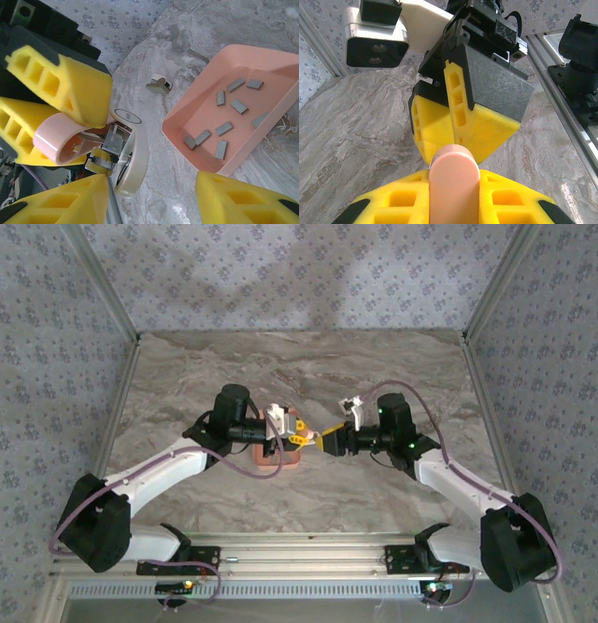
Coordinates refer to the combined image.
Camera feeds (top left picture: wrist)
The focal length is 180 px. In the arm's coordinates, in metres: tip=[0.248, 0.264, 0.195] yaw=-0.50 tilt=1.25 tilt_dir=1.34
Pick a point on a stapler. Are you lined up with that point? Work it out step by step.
Stapler: at (56, 135)
Going straight down, the gripper lands at: (152, 180)
Offset right in the image ≈ -0.018 m
Offset up in the image ≈ 0.012 m
Image right, in the arm's axes = (cos(yaw), sin(yaw)) = (cos(-0.50), sin(-0.50)) = (0.878, -0.479)
Image up, in the arm's axes = (-sin(yaw), cos(yaw)) = (0.479, 0.878)
Move = offset right * image right + offset up * image up = -0.018 * (0.878, -0.479) + 0.012 * (0.479, 0.878) = (-0.010, 0.019) m
Goal = tip + move = (0.248, 0.264) + (-0.010, 0.019) = (0.238, 0.283) m
Length of the move = sqrt((-0.010)^2 + 0.019^2) = 0.021 m
Lined up (within 0.02 m)? 0.021 >= 0.02, so no
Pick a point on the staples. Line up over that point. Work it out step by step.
Staples: at (224, 128)
Going straight down, the gripper lands at: (152, 180)
Offset right in the image ≈ 0.004 m
Offset up in the image ≈ 0.122 m
Image right, in the arm's axes = (cos(yaw), sin(yaw)) = (cos(-0.50), sin(-0.50)) = (0.878, -0.479)
Image up, in the arm's axes = (-sin(yaw), cos(yaw)) = (0.479, 0.878)
Move = offset right * image right + offset up * image up = 0.004 * (0.878, -0.479) + 0.122 * (0.479, 0.878) = (0.062, 0.105) m
Goal = tip + move = (0.248, 0.264) + (0.062, 0.105) = (0.310, 0.369) m
Length of the move = sqrt(0.062^2 + 0.105^2) = 0.122 m
Lined up before the move (within 0.02 m)? 0.122 >= 0.02, so no
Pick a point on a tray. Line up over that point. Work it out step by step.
Tray: at (275, 65)
Going straight down, the gripper lands at: (152, 180)
Offset right in the image ≈ 0.099 m
Offset up in the image ≈ 0.175 m
Image right, in the arm's axes = (cos(yaw), sin(yaw)) = (cos(-0.50), sin(-0.50)) = (0.878, -0.479)
Image up, in the arm's axes = (-sin(yaw), cos(yaw)) = (0.479, 0.878)
Move = offset right * image right + offset up * image up = 0.099 * (0.878, -0.479) + 0.175 * (0.479, 0.878) = (0.171, 0.106) m
Goal = tip + move = (0.248, 0.264) + (0.171, 0.106) = (0.419, 0.370) m
Length of the move = sqrt(0.171^2 + 0.106^2) = 0.201 m
Lined up before the move (within 0.02 m)? 0.201 >= 0.02, so no
